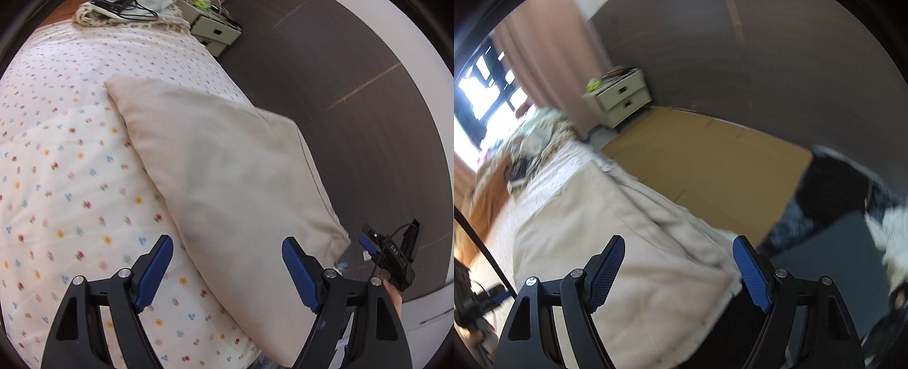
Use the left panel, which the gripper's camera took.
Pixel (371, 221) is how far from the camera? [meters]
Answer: 0.72 meters from the camera.
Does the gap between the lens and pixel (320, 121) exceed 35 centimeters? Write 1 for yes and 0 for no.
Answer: 1
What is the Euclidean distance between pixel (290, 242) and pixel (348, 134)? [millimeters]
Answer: roughly 931 millimeters
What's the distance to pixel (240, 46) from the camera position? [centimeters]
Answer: That's 94 centimeters.
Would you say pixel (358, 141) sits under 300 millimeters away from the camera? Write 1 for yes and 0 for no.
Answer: 0
